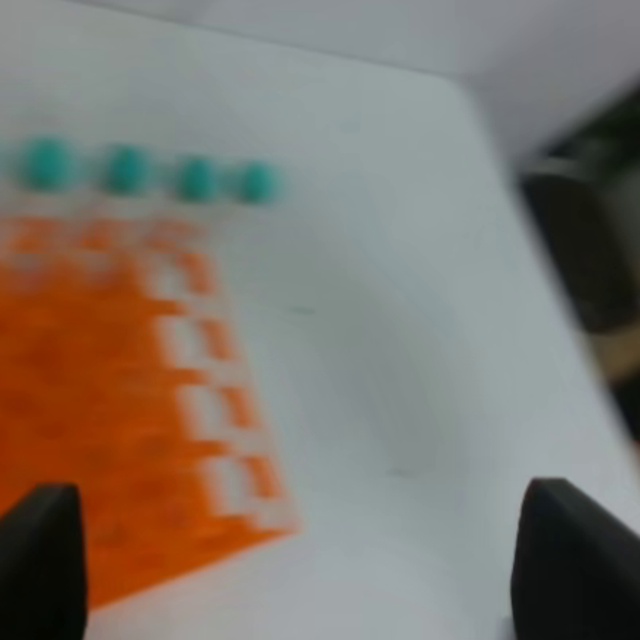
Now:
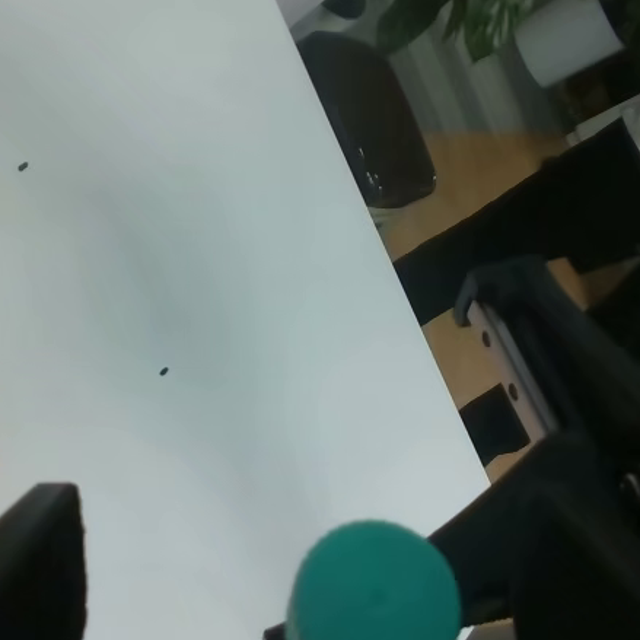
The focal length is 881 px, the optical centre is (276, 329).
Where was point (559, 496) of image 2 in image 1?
on the gripper
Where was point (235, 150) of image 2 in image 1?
[461, 290]
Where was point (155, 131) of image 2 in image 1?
[395, 277]
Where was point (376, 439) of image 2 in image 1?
hidden
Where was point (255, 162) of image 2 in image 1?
[478, 299]
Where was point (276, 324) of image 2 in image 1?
[499, 439]
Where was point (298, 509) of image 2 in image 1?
hidden
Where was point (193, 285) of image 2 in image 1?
[427, 403]
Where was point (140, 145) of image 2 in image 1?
[384, 288]
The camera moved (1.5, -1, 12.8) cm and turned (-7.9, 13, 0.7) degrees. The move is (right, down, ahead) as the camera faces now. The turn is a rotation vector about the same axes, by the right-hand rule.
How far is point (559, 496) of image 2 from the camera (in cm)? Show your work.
Match in image 1: it moves with the camera, so can't triangulate
Estimated depth: about 11.4 cm
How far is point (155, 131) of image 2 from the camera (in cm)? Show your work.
Match in image 1: (395, 277)
Lens distortion: small
Corrected for the turn = (395, 277) rotated by (7.9, -13, -0.7) degrees = (193, 153)
Parallax in x = 193 - 155 = 38 px
Pixels from centre = 193 - 276 = -83 px
Depth = (focal length * move right - pixels from centre * move ahead) / parallax = (881 * 1.5 - (-83) * 12.8) / 38 = (1321.5 - (-1062.4)) / 38 = 2383.9 / 38 = 62.7 cm
